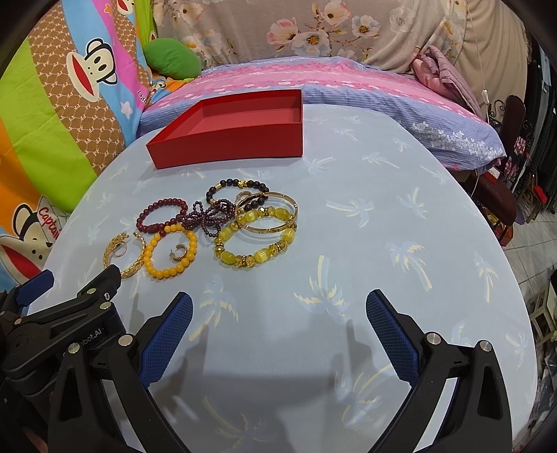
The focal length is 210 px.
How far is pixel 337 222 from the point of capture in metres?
0.202

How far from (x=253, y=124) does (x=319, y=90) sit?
0.769 ft

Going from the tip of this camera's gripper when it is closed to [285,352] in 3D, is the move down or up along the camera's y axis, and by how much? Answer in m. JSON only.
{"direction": "down", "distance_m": 0.043}

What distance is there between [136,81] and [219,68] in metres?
0.653

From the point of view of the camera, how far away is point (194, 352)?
0.131 metres

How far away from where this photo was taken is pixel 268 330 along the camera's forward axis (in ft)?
0.465

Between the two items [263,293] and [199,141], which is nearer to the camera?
[263,293]

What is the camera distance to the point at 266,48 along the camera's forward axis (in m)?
0.892

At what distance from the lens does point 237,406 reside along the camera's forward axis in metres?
0.106

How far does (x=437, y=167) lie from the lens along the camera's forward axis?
0.261 m

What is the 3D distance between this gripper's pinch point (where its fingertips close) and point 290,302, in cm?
3.0

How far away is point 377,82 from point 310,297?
81.8 centimetres

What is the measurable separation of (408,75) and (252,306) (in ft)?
4.690

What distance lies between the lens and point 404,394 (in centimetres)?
9.7

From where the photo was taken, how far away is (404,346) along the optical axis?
0.218ft

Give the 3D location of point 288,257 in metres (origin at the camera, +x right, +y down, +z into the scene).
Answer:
(0.007, 0.019, 0.180)

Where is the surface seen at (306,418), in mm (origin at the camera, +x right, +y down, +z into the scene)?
(17, 116, 98)

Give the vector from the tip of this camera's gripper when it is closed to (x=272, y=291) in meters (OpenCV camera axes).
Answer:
(-0.007, 0.007, 0.033)

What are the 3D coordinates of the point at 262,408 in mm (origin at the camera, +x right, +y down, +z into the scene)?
(-11, 111, 105)

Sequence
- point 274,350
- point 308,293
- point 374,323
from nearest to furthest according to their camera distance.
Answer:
point 374,323 → point 274,350 → point 308,293

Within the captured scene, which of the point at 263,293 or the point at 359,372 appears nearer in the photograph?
the point at 359,372

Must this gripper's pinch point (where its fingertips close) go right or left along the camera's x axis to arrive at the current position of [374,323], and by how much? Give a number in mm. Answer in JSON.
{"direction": "right", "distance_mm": 50}

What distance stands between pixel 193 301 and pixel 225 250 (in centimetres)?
5.4

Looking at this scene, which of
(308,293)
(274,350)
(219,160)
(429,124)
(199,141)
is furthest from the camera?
(429,124)

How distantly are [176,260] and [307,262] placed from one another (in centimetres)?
12.1

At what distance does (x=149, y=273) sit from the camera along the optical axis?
0.178 meters

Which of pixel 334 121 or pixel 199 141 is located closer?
pixel 199 141
